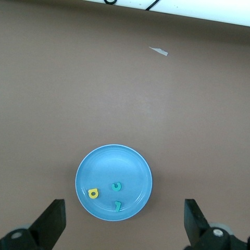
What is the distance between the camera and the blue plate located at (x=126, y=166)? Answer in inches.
21.3 inches
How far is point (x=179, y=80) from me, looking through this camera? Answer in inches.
21.6 inches
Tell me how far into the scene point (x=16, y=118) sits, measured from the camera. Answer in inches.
22.0 inches
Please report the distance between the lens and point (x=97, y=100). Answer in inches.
21.8 inches
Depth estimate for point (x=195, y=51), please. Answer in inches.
21.6 inches
